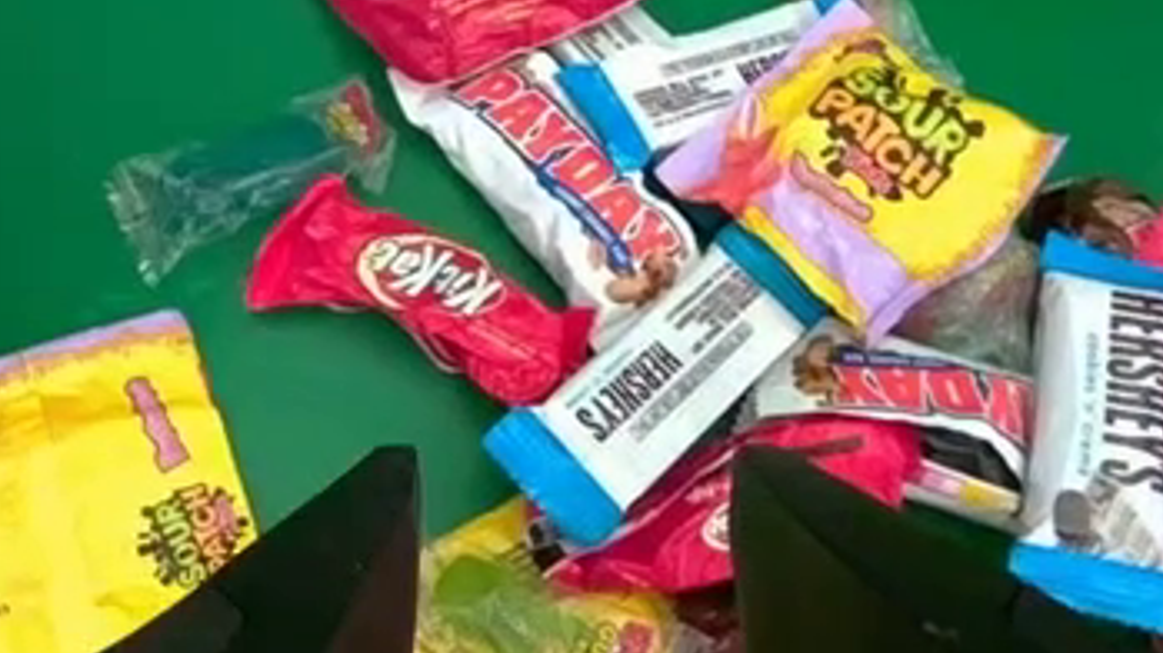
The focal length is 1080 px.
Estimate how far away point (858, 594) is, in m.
0.074
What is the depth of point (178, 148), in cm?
28.0
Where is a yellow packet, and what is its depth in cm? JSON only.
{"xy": [44, 478], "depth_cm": 23.9}
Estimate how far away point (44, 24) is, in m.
0.293
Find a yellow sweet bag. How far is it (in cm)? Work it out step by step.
Location: (874, 168)
Edges: (759, 84), (985, 254)
Span in pixels = sqrt((985 - 759)^2 + (254 - 84)^2) = 283 px
Real span ≈ 7.1 cm
Distance = focal length * real span / span in pixels = 1080 * 7.1 / 283 = 27.1 cm
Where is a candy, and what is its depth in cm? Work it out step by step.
Location: (348, 254)
Edges: (270, 230), (565, 377)
Span in pixels = sqrt((565 - 270)^2 + (377 - 230)^2) = 330 px
Real span ≈ 7.9 cm
Distance = focal length * real span / span in pixels = 1080 * 7.9 / 330 = 25.9 cm
